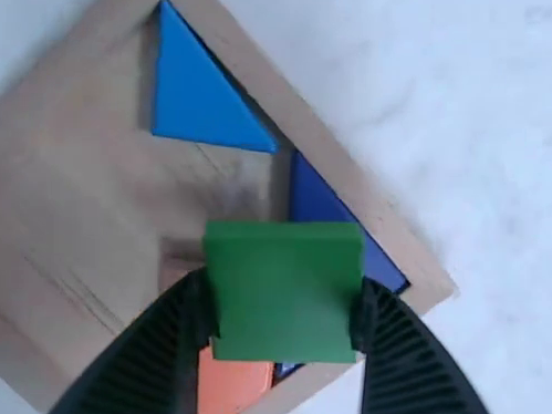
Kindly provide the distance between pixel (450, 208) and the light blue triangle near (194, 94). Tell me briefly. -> About 7.8 cm apart.
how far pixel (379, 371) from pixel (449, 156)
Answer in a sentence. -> They're about 7.1 cm apart.
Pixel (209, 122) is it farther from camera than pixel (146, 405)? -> Yes.
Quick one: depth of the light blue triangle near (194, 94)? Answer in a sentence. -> It's about 12.7 cm away.
